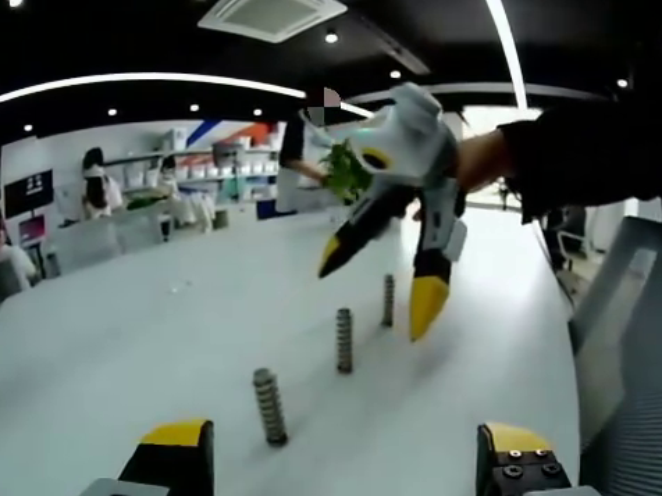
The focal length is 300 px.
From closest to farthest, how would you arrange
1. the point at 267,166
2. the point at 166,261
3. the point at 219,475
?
the point at 219,475 < the point at 166,261 < the point at 267,166

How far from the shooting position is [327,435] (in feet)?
0.560

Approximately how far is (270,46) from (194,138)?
2.092 metres

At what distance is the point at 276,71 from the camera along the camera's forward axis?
3717 mm

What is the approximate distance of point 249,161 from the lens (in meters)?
4.832

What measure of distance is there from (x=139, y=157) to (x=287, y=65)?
2.554 m

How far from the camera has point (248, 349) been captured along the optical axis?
28.7cm

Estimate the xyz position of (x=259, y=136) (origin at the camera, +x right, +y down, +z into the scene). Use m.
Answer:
(-1.313, -2.053, 5.019)

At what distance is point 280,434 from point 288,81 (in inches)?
190.81

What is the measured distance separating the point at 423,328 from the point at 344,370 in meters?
0.083

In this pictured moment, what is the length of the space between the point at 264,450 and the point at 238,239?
82.5 cm

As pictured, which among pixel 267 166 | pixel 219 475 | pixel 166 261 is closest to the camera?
pixel 219 475

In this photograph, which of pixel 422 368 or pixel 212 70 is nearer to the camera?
pixel 422 368

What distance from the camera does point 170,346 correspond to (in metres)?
0.291

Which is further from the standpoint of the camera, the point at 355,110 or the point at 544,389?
the point at 355,110

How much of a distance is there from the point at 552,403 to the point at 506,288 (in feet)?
0.940

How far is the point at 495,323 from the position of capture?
1.022ft

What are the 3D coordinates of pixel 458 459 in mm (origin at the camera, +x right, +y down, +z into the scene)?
(80, 131, 137)

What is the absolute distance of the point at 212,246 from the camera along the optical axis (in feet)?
2.780

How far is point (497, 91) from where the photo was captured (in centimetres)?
343.6

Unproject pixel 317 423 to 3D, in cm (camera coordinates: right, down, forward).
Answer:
(-1.1, 12.4, 18.3)

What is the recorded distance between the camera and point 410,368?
0.793 feet
